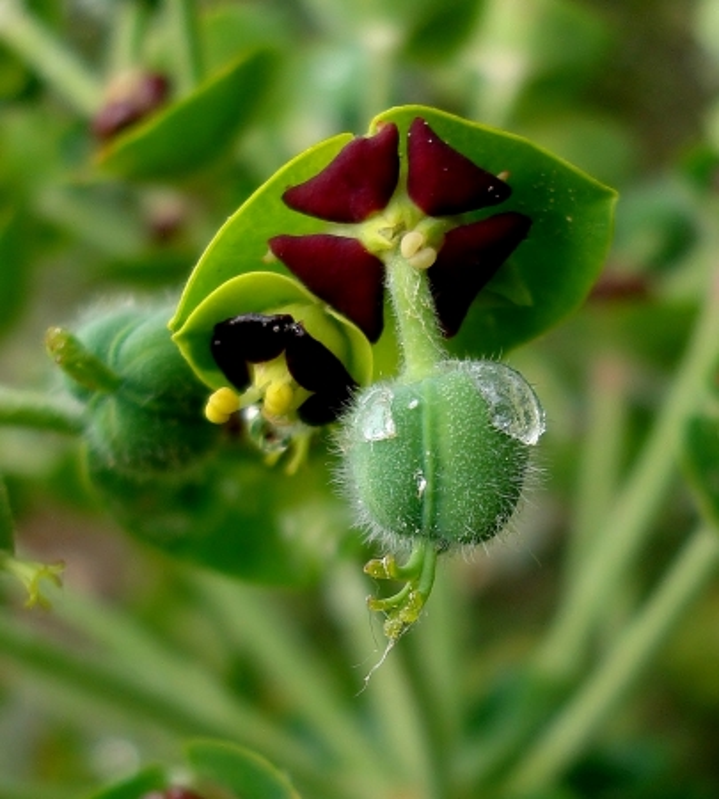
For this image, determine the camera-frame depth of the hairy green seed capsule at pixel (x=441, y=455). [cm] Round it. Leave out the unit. 6
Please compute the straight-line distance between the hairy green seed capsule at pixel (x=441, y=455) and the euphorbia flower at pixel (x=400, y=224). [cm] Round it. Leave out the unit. 1
